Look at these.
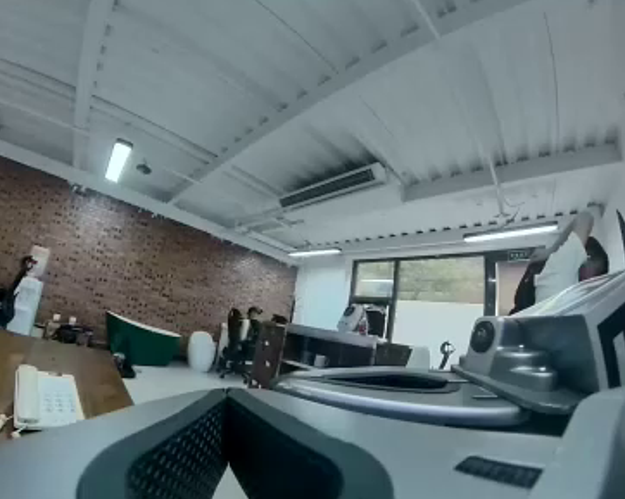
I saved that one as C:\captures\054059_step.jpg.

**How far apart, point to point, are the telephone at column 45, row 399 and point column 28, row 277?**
Approx. 3.26 metres

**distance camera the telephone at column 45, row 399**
Approx. 0.33 metres

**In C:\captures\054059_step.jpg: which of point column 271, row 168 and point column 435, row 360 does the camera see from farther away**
Point column 435, row 360

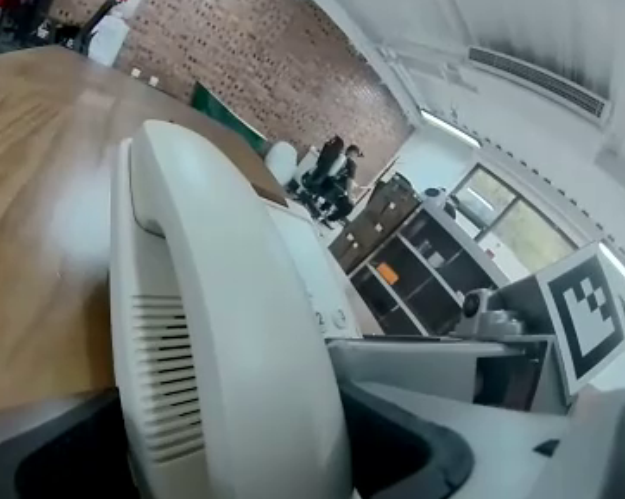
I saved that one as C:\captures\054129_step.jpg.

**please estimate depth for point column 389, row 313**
Approx. 1.85 metres

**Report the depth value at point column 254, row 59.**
Approx. 2.89 metres

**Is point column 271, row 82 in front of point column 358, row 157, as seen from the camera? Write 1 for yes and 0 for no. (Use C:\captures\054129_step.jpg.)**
1

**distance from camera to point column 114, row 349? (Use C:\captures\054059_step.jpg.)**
Approx. 2.65 metres

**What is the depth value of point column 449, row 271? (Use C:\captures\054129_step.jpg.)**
Approx. 1.71 metres

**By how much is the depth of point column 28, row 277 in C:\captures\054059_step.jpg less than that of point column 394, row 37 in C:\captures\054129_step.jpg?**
1.15 metres

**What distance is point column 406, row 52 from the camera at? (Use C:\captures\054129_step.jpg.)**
Approx. 3.03 metres

